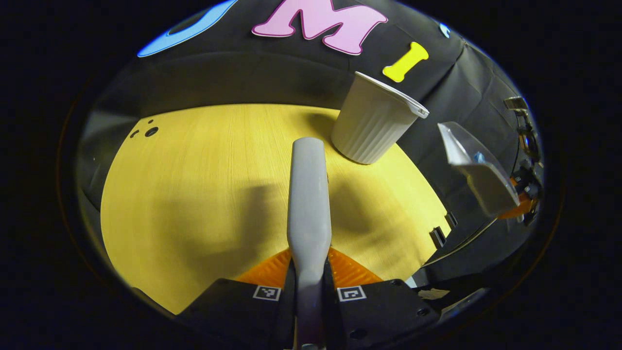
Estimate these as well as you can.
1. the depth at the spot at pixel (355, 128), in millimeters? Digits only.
353
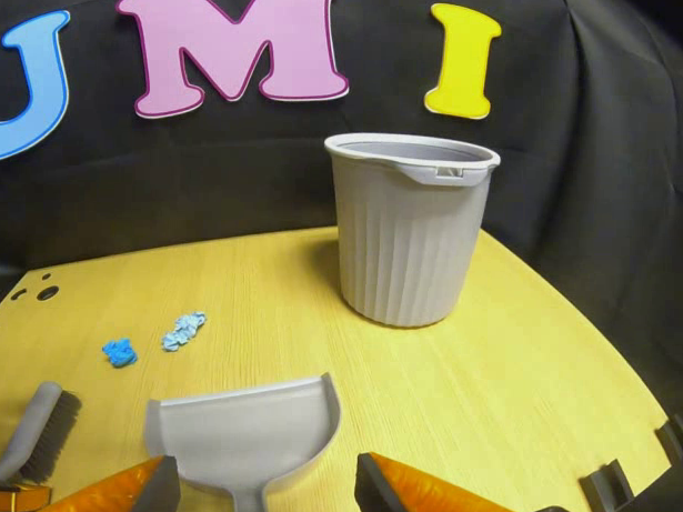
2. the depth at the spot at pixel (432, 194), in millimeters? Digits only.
389
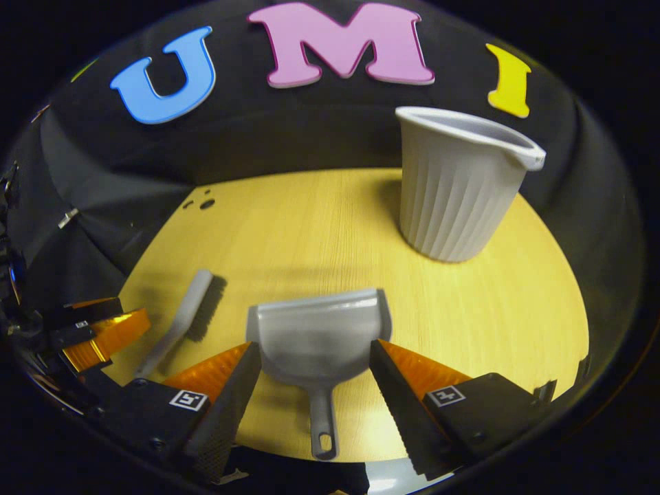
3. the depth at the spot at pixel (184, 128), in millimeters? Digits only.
257
